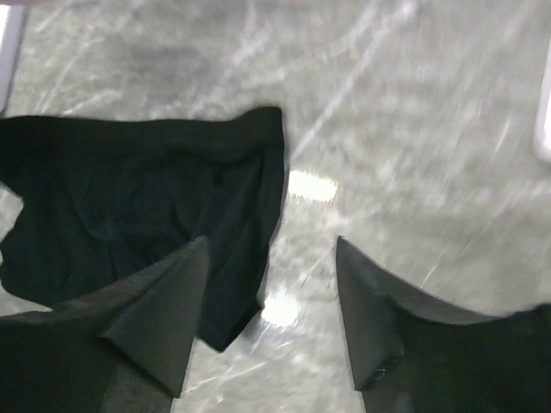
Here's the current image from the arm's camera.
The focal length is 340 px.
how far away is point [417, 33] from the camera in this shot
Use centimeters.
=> 27.3 centimeters.
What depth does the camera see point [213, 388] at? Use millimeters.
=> 286 millimeters.
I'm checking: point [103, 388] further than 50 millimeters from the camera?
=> Yes.
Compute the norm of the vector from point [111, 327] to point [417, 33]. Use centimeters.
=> 30.1 centimeters.
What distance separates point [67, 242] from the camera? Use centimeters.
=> 34.9 centimeters.
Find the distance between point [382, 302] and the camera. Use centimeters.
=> 7.9 centimeters.
